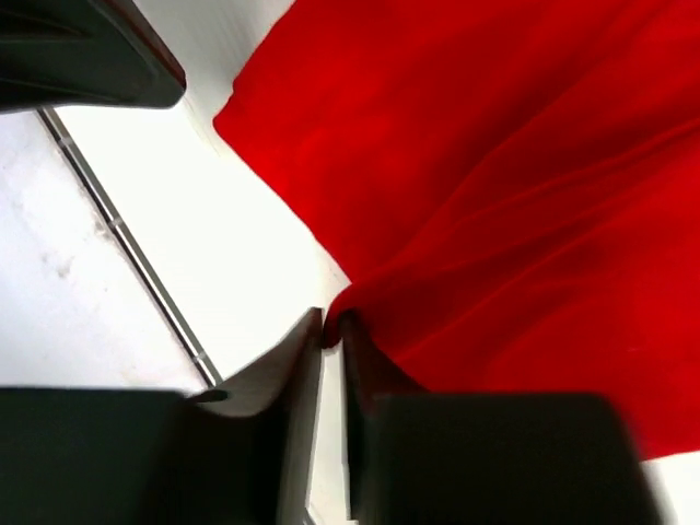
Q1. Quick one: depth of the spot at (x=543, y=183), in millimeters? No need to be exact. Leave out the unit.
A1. 134

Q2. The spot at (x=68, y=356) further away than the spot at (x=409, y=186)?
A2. Yep.

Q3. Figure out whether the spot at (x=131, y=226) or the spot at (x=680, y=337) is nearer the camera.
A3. spot at (x=680, y=337)

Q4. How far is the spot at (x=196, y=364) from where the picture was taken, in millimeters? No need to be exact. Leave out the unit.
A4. 268

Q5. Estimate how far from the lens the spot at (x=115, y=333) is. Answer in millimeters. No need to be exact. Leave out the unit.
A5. 302

